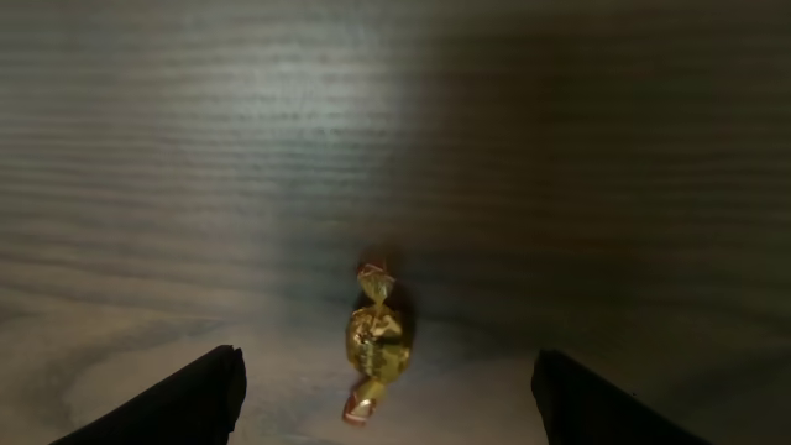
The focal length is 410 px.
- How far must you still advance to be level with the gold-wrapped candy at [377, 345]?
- 0.020 m.
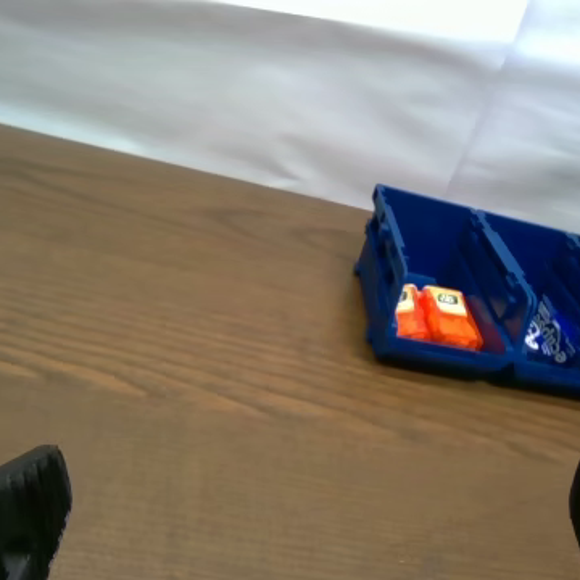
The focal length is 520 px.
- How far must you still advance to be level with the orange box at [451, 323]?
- 0.287 m.
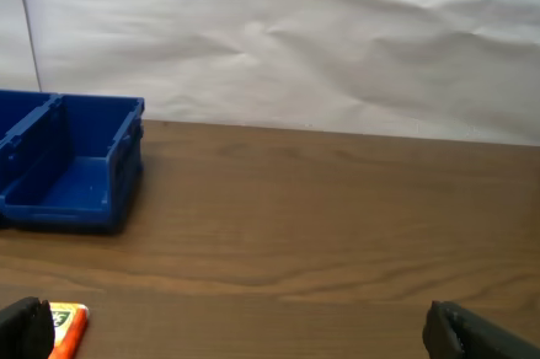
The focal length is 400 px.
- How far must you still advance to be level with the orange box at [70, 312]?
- 0.126 m.
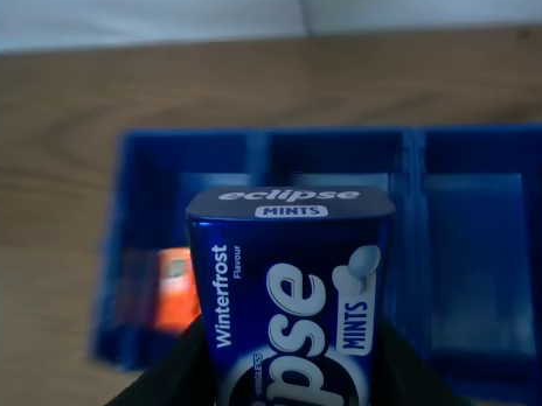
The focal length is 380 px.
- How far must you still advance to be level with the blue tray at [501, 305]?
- 0.139 m.
